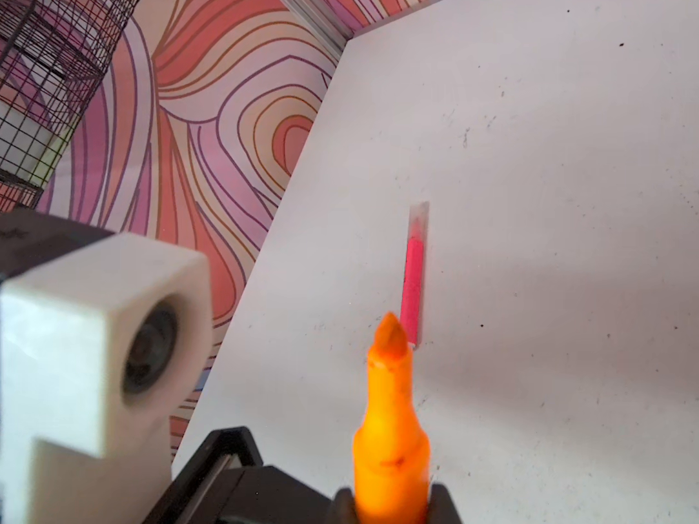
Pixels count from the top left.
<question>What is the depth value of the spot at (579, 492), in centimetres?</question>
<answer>24.0</answer>
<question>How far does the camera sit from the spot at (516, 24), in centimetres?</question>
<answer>43.2</answer>
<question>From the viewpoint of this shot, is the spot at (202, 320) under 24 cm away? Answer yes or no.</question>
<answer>Yes.</answer>
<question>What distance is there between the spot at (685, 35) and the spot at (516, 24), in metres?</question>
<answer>0.171</answer>
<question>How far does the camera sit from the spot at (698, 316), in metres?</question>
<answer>0.229</answer>
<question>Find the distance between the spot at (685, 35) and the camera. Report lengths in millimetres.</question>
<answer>297</answer>
